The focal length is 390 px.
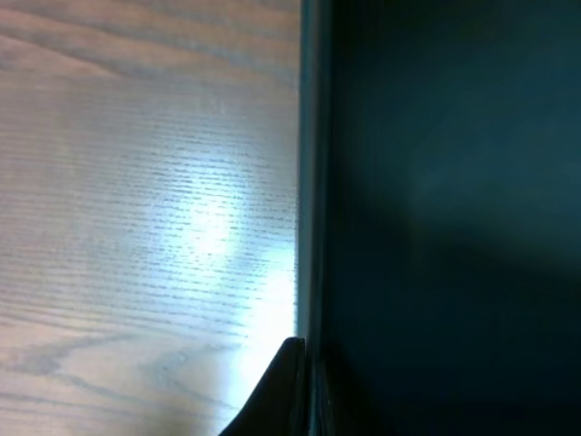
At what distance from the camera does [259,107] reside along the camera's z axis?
0.221m

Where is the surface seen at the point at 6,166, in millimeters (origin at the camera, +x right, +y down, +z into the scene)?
(-174, -32, 247)

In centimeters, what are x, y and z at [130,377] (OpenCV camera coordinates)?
(-12.5, 12.4, 31.1)

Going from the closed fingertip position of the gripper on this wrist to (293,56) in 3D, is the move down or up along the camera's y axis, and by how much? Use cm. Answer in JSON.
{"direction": "up", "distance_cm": 12.0}

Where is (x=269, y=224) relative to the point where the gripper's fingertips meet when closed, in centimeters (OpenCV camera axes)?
(-1.7, -3.0, 15.5)

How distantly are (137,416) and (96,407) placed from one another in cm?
3.4

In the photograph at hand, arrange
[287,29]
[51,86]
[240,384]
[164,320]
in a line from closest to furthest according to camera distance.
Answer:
[287,29] → [51,86] → [164,320] → [240,384]

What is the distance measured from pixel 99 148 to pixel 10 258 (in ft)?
0.359

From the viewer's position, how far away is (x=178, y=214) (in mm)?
252

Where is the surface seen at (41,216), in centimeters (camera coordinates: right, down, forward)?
(-16.0, -0.1, 25.9)

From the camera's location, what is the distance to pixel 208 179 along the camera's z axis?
0.241 m

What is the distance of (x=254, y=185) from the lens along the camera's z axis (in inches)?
9.45

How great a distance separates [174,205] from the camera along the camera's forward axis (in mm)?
249

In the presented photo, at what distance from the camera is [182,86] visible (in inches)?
8.66

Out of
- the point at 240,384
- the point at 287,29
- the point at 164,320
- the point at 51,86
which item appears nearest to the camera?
the point at 287,29

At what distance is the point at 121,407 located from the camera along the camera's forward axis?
32.5 cm

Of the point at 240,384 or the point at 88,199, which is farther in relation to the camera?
the point at 240,384

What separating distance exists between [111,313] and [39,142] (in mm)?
124

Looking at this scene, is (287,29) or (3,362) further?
(3,362)

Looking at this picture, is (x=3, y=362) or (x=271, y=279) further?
(x=3, y=362)

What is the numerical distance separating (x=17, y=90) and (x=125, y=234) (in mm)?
101

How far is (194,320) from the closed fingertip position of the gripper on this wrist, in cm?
20.6

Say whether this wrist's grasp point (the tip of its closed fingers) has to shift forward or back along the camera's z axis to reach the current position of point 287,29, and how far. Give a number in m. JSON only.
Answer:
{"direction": "forward", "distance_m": 0.109}

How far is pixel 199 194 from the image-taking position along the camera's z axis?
24.5 centimetres

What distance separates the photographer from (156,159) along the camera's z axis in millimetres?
238

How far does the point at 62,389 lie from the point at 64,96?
0.766 feet

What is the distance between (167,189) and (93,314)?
117 mm
